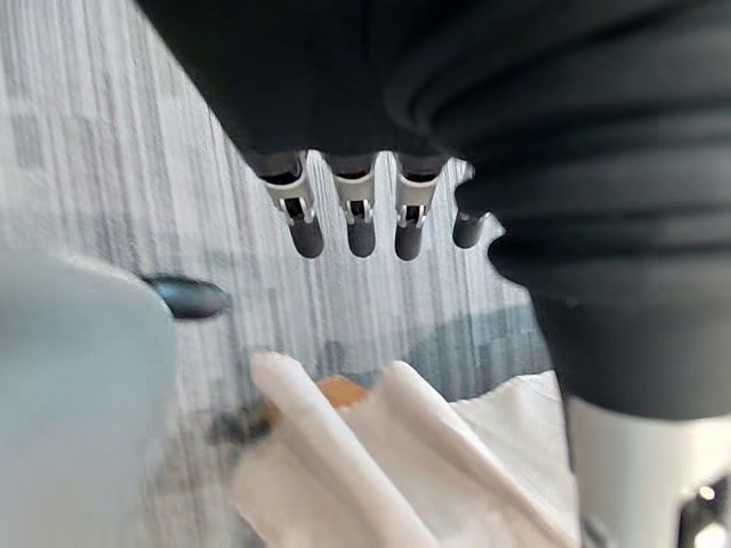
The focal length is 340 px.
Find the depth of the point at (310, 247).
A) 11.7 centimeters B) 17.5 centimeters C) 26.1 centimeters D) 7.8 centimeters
B)
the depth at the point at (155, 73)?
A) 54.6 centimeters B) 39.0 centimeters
A)
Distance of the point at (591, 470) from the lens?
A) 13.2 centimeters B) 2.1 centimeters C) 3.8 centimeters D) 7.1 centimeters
D)
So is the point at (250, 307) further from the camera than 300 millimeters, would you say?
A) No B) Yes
B)
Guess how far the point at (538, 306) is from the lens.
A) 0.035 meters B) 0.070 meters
B)
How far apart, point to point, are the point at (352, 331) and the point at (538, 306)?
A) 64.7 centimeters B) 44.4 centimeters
A)
